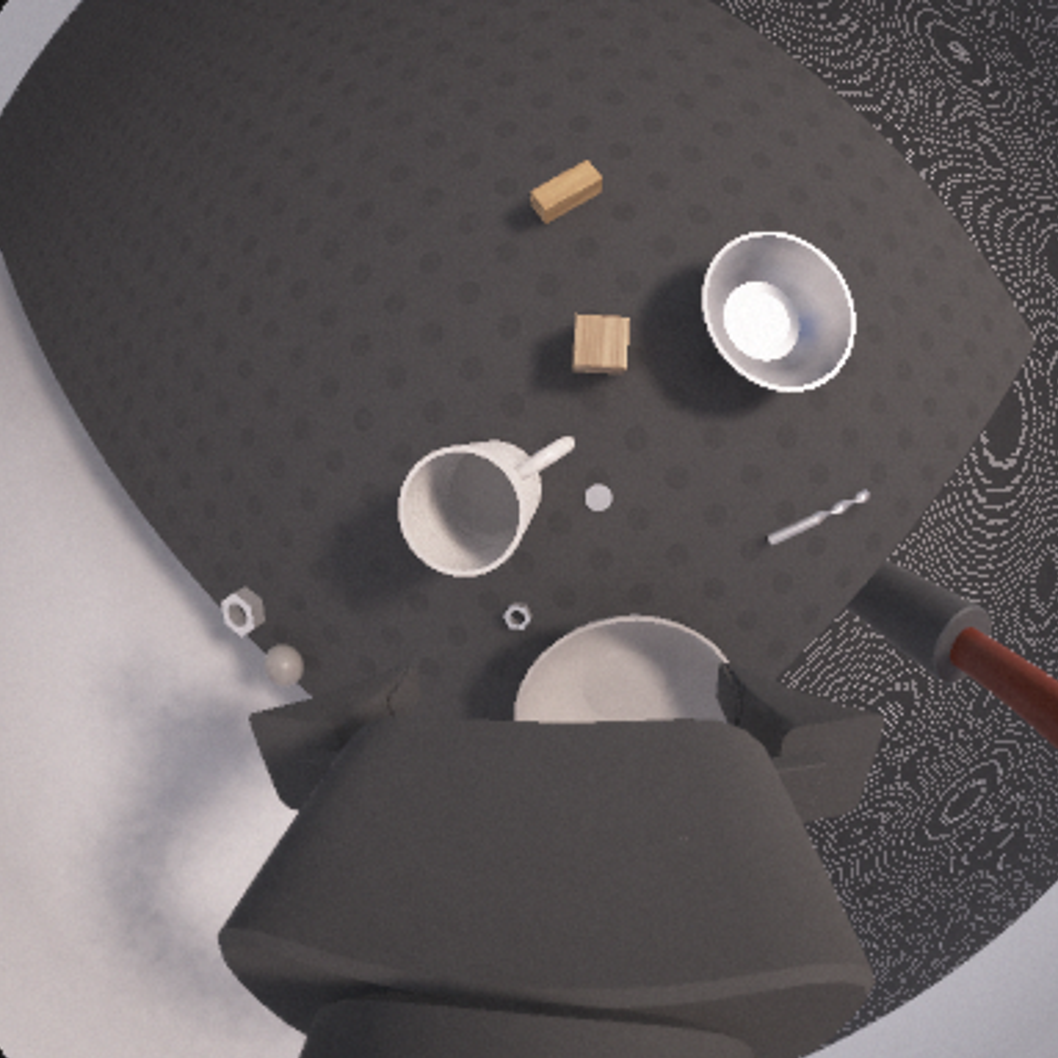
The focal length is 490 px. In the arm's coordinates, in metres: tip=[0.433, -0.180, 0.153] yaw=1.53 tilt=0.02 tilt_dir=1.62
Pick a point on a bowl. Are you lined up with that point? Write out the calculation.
Bowl: pixel (622, 675)
Where the gripper would land: (573, 540)
Offset right in the image ≈ 0.039 m
Offset up in the image ≈ -0.119 m
Image right, in the arm's axes = (cos(yaw), sin(yaw)) = (cos(1.53), sin(1.53)) = (0.041, 0.999)
Image up, in the arm's axes = (-sin(yaw), cos(yaw)) = (-0.999, 0.041)
Move = offset right × image right + offset up × image up = 0.039 × (0.041, 0.999) + (-0.119) × (-0.999, 0.041) = (0.120, 0.034) m
Target = tip + move = (0.433, -0.180) + (0.120, 0.034) = (0.553, -0.146) m
Distance to move = √(0.120² + 0.034²) = 0.125 m
Lined up (within 0.02 m)? 0.125 ≥ 0.02, so no
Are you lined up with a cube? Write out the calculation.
Cube: pixel (600, 343)
Where the gripper would land: (573, 540)
Offset right in the image ≈ 0.022 m
Offset up in the image ≈ 0.147 m
Image right, in the arm's axes = (cos(yaw), sin(yaw)) = (cos(1.53), sin(1.53)) = (0.041, 0.999)
Image up, in the arm's axes = (-sin(yaw), cos(yaw)) = (-0.999, 0.041)
Move = offset right × image right + offset up × image up = 0.022 × (0.041, 0.999) + 0.147 × (-0.999, 0.041) = (-0.146, 0.028) m
Target = tip + move = (0.433, -0.180) + (-0.146, 0.028) = (0.287, -0.152) m
Distance to move = √((-0.146)² + 0.028²) = 0.149 m
Lined up (within 0.02 m)? 0.149 ≥ 0.02, so no
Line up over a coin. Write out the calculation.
Coin: pixel (598, 498)
Where the gripper would land: (573, 540)
Offset right in the image ≈ 0.020 m
Offset up in the image ≈ 0.034 m
Image right, in the arm's axes = (cos(yaw), sin(yaw)) = (cos(1.53), sin(1.53)) = (0.041, 0.999)
Image up, in the arm's axes = (-sin(yaw), cos(yaw)) = (-0.999, 0.041)
Move = offset right × image right + offset up × image up = 0.020 × (0.041, 0.999) + 0.034 × (-0.999, 0.041) = (-0.033, 0.021) m
Target = tip + move = (0.433, -0.180) + (-0.033, 0.021) = (0.400, -0.159) m
Distance to move = √((-0.033)² + 0.021²) = 0.039 m
Lined up to begin with (within 0.02 m)? 0.039 ≥ 0.02, so no
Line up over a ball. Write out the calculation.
Ball: pixel (283, 667)
Where the gripper would land: (573, 540)
Offset right in the image ≈ -0.266 m
Offset up in the image ≈ -0.105 m
Image right, in the arm's axes = (cos(yaw), sin(yaw)) = (cos(1.53), sin(1.53)) = (0.041, 0.999)
Image up, in the arm's axes = (-sin(yaw), cos(yaw)) = (-0.999, 0.041)
Move = offset right × image right + offset up × image up = -0.266 × (0.041, 0.999) + (-0.105) × (-0.999, 0.041) = (0.094, -0.270) m
Target = tip + move = (0.433, -0.180) + (0.094, -0.270) = (0.527, -0.450) m
Distance to move = √(0.094² + (-0.270)²) = 0.286 m
Lined up to begin with (within 0.02 m)? 0.286 ≥ 0.02, so no
